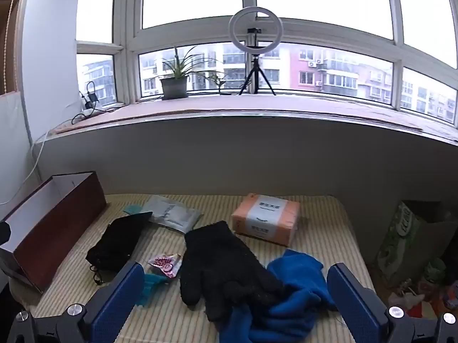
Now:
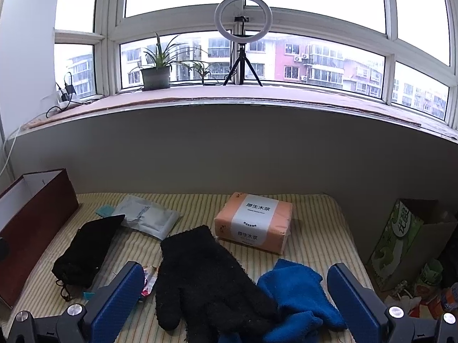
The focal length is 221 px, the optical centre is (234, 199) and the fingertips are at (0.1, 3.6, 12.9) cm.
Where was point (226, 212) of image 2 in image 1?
[241, 210]
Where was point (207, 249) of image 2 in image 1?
[225, 239]
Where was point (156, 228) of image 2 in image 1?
[180, 223]
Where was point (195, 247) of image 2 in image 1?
[214, 238]
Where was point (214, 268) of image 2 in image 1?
[230, 255]
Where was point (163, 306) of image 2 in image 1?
[186, 285]
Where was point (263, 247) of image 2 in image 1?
[273, 240]
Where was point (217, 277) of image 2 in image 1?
[233, 262]
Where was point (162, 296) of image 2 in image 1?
[186, 278]
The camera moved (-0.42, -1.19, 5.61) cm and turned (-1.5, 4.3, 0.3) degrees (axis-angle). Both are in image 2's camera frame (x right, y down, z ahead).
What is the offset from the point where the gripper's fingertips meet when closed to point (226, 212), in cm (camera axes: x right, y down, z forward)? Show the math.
In image 1: (241, 210)
Lens distortion: small
Without the rotation = (241, 210) rotated by (1.5, -4.3, -0.3) degrees = (224, 204)
Parallax in y = 204 - 212 = -8 px, too small to triangulate
Depth by eye: about 33.6 cm
Right of the camera = (x - centre x) * depth / focal length = (226 - 234) * 33.6 / 221 = -1.2 cm
Down from the camera = (y - centre y) * depth / focal length = (212 - 199) * 33.6 / 221 = 2.0 cm
Offset = (right, down, depth) - fingertips = (-1.2, 2.0, 33.6) - (0.1, 3.6, 12.9) = (-1.3, -1.6, 20.7) cm
Between the fingers? no
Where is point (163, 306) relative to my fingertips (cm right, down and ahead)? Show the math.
In image 1: (186, 285)
Lens distortion: too large to triangulate
Depth by eye: about 22.4 cm
Right of the camera: about -8.2 cm
Down from the camera: about 12.4 cm
Offset = (right, down, depth) - fingertips = (-8.2, 12.4, 22.4) - (0.1, 3.6, 12.9) = (-8.3, 8.8, 9.5) cm
Between the fingers? no
